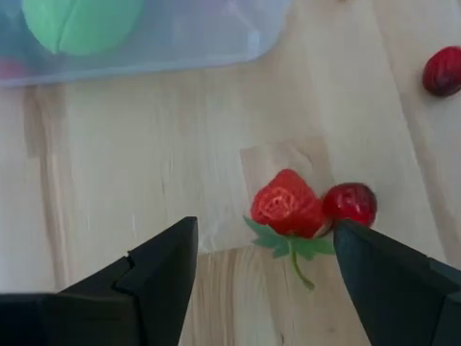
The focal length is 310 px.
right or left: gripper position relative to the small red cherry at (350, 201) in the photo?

Left.

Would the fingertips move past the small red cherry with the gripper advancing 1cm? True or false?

False.

